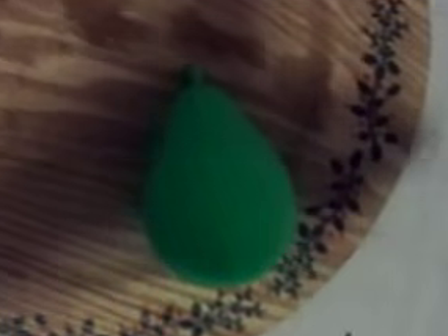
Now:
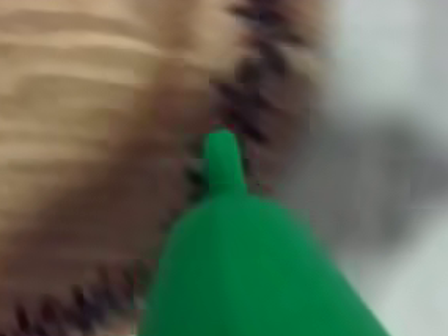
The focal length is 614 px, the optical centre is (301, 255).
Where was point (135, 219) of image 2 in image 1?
hidden
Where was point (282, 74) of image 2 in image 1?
[376, 163]
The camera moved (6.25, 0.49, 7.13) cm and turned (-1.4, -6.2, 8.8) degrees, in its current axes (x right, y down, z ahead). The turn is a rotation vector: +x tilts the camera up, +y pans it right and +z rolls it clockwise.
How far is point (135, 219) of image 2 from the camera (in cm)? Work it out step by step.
Match in image 1: hidden, so can't triangulate
Depth by eye ≈ 20.5 cm
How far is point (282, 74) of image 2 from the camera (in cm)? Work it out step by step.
Match in image 1: (376, 163)
Lens distortion: too large to triangulate
Depth by eye ≈ 19.6 cm
